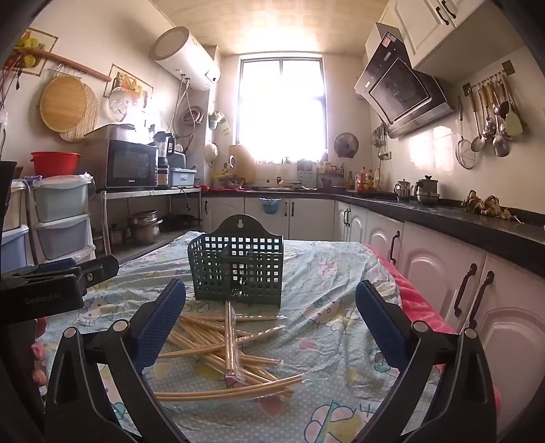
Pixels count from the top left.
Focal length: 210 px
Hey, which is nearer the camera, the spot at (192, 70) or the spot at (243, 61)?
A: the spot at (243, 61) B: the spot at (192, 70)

B: the spot at (192, 70)

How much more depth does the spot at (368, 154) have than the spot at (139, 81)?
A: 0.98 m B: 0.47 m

A: 0.98 m

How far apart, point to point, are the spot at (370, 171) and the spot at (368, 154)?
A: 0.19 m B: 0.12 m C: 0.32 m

C: 0.32 m

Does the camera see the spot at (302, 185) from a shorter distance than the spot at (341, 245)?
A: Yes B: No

B: No

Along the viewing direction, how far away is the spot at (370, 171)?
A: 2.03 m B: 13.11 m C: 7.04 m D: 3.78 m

A: 2.03 m

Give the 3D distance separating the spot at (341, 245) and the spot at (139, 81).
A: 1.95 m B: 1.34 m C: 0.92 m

A: 1.95 m

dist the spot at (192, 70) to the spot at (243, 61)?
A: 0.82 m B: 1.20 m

B: 1.20 m

